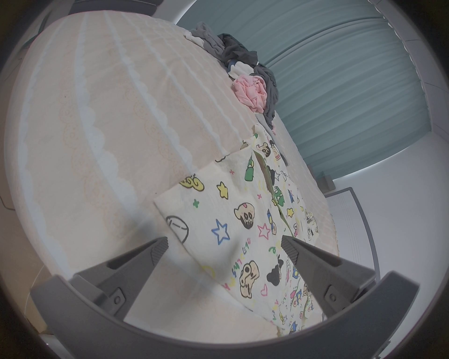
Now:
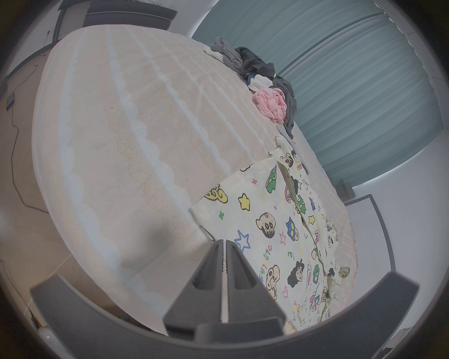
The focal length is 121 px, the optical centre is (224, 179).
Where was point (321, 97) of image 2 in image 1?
[306, 90]
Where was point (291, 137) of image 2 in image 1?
[271, 128]
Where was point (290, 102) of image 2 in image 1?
[271, 91]
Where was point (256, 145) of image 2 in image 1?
[229, 132]
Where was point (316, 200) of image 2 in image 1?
[295, 192]
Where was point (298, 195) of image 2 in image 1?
[275, 186]
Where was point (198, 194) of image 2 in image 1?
[147, 187]
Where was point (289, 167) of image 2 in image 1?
[266, 156]
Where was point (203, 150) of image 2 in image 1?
[158, 136]
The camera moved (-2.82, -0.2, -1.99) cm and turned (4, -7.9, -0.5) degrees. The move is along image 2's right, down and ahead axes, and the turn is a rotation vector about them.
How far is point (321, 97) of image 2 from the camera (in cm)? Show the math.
Same point in image 1: (306, 90)
Lens distortion: too large to triangulate
Depth by eye ≈ 94.4 cm
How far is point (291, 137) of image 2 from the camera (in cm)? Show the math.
Same point in image 1: (271, 128)
Lens distortion: too large to triangulate
Depth by eye ≈ 47.3 cm
